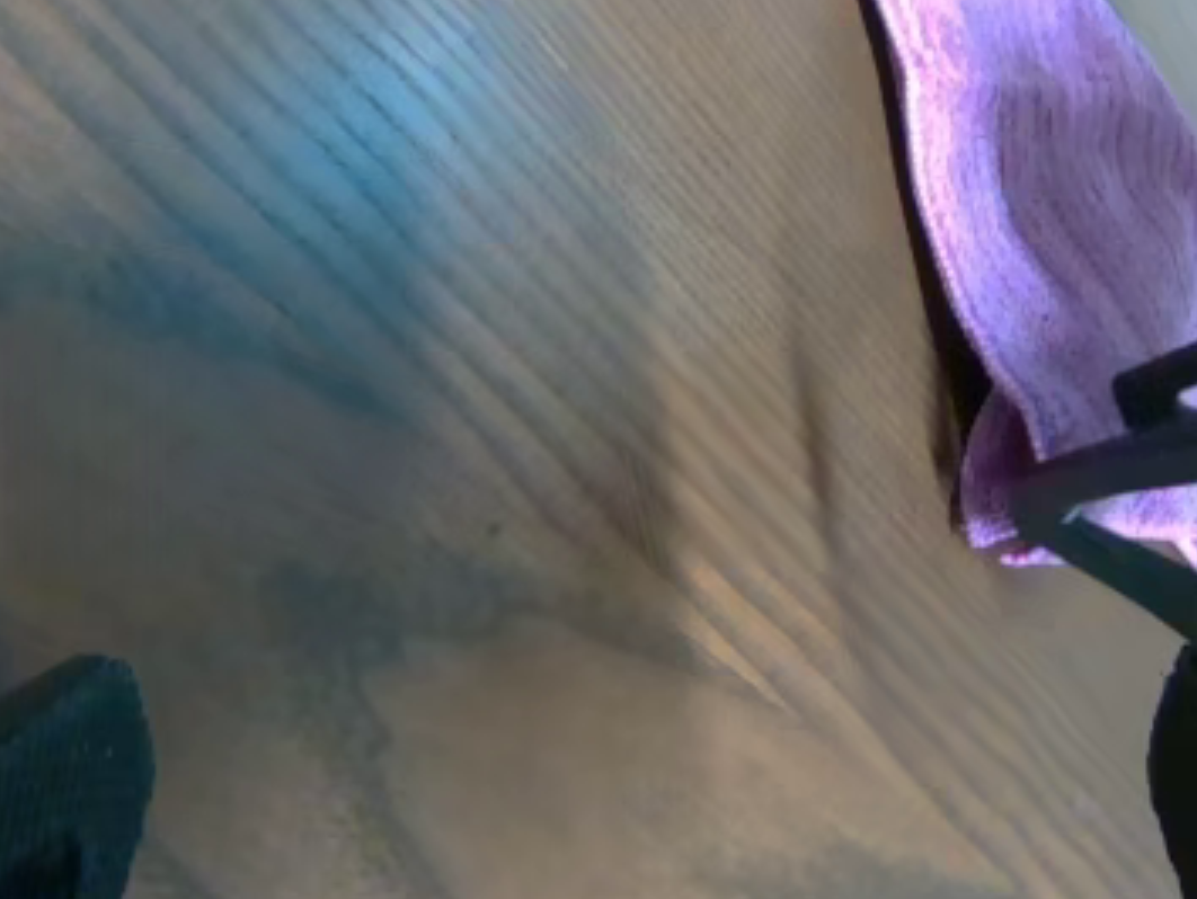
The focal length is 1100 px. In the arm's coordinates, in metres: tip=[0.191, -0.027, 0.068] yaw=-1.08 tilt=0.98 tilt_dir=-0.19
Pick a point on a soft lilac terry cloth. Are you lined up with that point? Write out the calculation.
Soft lilac terry cloth: at (1076, 214)
Going straight down, the gripper lands at: (221, 652)
Gap right in the picture ~ 0.248 m
Gap up in the picture ~ 0.123 m
Picture right, in the arm's axes = (cos(yaw), sin(yaw)) = (cos(-1.08), sin(-1.08)) = (0.471, -0.882)
Picture up, in the arm's axes = (-sin(yaw), cos(yaw)) = (0.882, 0.471)
Move = gap right * picture right + gap up * picture up = 0.248 * (0.471, -0.882) + 0.123 * (0.882, 0.471) = (0.225, -0.161) m
New position = tip + move = (0.191, -0.027) + (0.225, -0.161) = (0.416, -0.188) m
Length of the move = sqrt(0.225**2 + (-0.161)**2) = 0.277 m
Lined up (within 0.02 m)? 0.277 >= 0.02, so no
